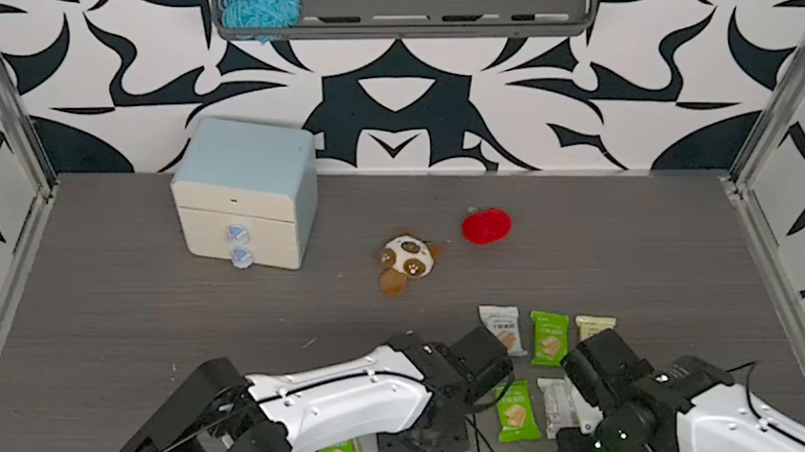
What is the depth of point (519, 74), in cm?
112.0
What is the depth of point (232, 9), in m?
0.922
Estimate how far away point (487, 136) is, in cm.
121.6
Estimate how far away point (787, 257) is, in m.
1.175
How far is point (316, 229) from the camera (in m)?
1.143
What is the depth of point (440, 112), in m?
1.164
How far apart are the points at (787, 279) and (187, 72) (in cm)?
98.1
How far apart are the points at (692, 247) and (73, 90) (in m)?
0.986
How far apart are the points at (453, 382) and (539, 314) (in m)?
0.418
